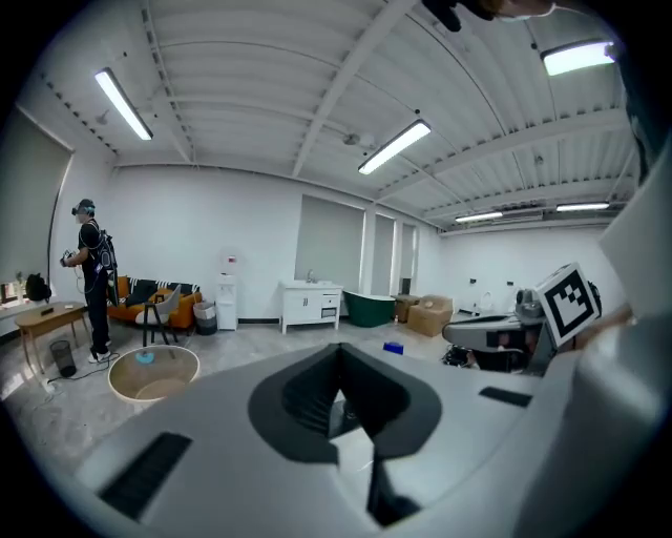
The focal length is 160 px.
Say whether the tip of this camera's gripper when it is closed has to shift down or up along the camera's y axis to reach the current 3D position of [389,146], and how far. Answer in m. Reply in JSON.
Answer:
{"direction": "up", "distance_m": 1.401}

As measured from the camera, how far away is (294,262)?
2.694 metres

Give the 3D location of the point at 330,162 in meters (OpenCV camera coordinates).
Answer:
(-0.101, -1.716, 2.275)

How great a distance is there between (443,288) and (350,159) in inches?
187.17

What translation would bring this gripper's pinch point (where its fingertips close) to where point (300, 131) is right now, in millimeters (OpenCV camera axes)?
(-458, -1782, 1499)

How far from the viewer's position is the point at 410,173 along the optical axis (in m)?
2.330

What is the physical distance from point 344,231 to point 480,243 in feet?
13.369

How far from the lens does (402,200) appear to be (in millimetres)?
3400

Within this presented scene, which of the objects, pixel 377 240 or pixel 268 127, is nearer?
pixel 268 127

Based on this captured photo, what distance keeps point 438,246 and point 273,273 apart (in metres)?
4.904

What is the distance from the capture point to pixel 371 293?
11.384ft

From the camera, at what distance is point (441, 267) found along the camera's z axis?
472.0cm

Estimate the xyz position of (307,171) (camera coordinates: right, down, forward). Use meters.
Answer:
(-0.518, -1.711, 2.520)

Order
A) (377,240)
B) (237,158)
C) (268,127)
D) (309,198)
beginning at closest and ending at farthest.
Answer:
1. (268,127)
2. (237,158)
3. (309,198)
4. (377,240)

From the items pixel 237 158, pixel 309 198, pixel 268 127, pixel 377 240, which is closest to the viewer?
pixel 268 127

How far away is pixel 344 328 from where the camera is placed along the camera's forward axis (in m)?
2.647

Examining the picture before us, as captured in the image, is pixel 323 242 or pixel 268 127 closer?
pixel 268 127

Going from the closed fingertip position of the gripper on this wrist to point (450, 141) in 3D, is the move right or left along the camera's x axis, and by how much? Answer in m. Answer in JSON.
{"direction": "right", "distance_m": 1.418}

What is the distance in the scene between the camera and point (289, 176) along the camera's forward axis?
240.3cm

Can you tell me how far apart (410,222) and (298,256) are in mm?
3118

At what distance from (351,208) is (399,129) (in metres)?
1.907

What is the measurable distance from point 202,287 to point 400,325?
3573 millimetres

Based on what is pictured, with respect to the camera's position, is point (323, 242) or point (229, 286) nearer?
point (229, 286)

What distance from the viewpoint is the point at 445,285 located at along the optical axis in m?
4.566

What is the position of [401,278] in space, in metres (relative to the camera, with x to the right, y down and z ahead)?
(1.682, 0.268, 3.922)

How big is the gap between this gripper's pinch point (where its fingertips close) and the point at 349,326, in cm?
285.2

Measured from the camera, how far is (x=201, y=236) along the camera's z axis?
6.485 feet
